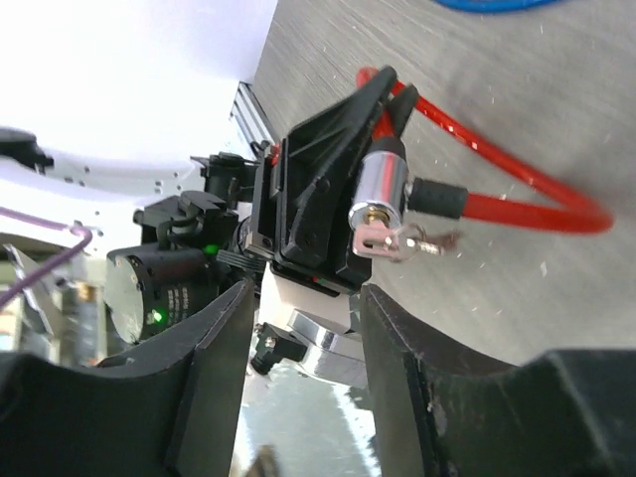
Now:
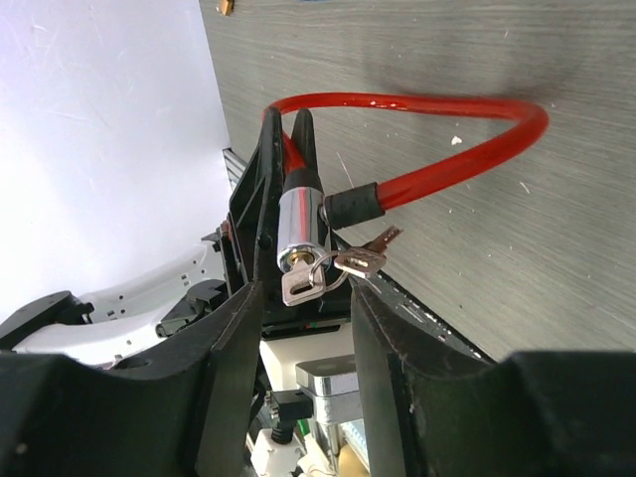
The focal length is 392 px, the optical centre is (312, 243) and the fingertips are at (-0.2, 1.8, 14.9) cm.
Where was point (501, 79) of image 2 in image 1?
[571, 168]
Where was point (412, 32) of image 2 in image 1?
[517, 87]
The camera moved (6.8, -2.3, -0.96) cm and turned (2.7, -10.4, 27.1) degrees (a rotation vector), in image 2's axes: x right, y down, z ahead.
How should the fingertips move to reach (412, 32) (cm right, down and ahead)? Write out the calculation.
In image 1: (517, 87)
Lens distortion: small
With the camera's turn undone = (517, 87) rotated by (-2.7, 10.4, -27.1) degrees = (507, -5)
Shift in x = 507 - 412 = 95 px
Pixels from centre = 507 - 312 = 195 px
Depth = (focal length × move right - pixels from centre × move ahead) / shift = (392 × 6.8 - 195 × (-0.96)) / 95 = (2665.6 - (-187.2)) / 95 = 2852.8 / 95 = 30.0 cm
Right of the camera ≈ 7.8 cm
Down from the camera ≈ -16.3 cm
Offset = (right, down, depth) - fingertips = (7.8, -16.3, 30.0) - (-0.2, 1.8, 14.9) = (8.0, -18.1, 15.1) cm
Is that point where the fingertips would close? no
